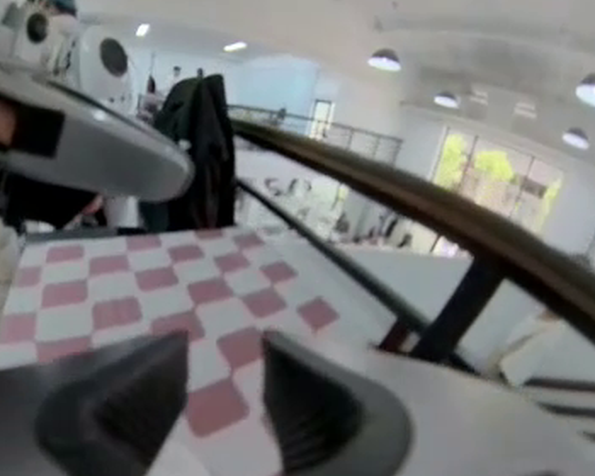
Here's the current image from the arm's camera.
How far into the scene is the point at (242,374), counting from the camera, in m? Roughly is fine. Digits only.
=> 0.35
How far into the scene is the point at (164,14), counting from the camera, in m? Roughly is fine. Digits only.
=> 2.75
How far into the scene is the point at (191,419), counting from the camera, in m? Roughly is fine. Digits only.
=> 0.27
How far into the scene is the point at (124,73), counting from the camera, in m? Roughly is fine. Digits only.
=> 0.80
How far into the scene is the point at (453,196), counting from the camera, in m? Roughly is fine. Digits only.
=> 0.40
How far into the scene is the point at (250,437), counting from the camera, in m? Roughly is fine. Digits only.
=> 0.28
